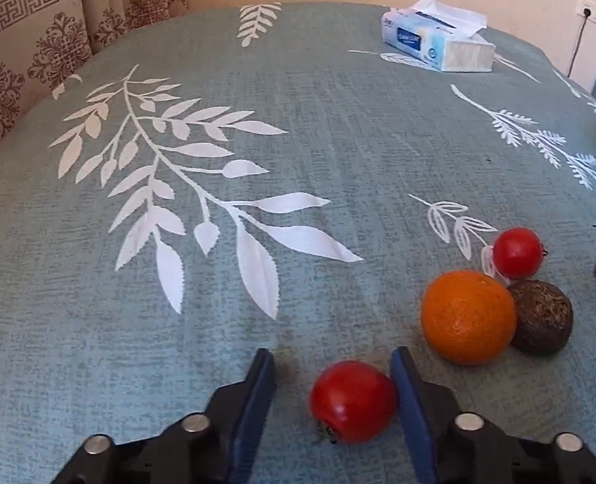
depth of point (418,12)
Answer in cm. -> 36.1 cm
Depth estimate for point (343,174), please. Answer in cm. -> 20.6 cm
Which is farther away in this picture, point (216,74) or point (447,357)? -> point (216,74)
